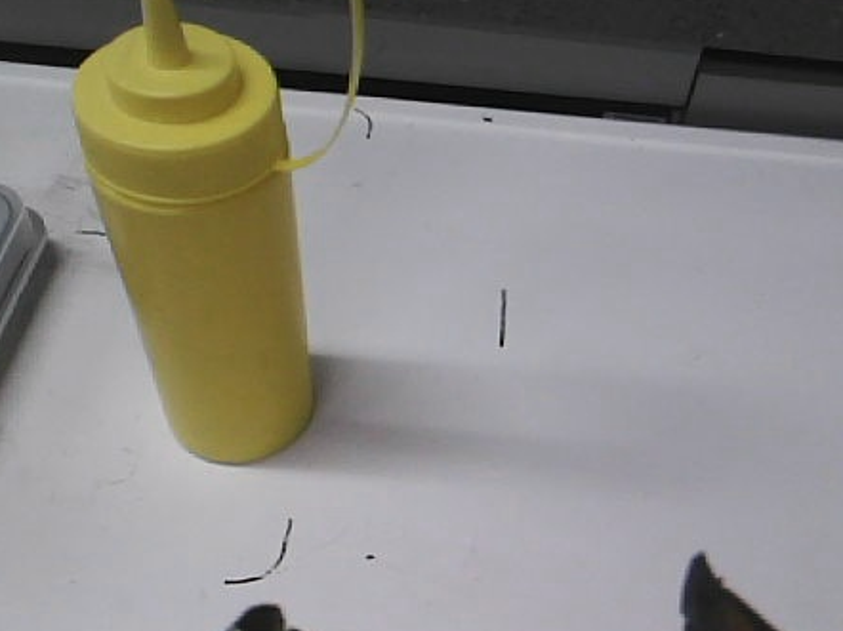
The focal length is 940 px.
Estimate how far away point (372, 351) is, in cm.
44.4
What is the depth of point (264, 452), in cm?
39.8
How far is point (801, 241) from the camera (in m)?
0.514
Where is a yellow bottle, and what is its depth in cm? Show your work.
Pixel: (180, 117)
Edge pixels: (109, 234), (292, 198)
Size in pixels = √((292 - 109)² + (234 - 198)²) = 187 px
Physical size ≈ 5.9 cm
Distance from the camera = focal length × physical size / size in pixels = 940 × 5.9 / 187 = 29.7 cm
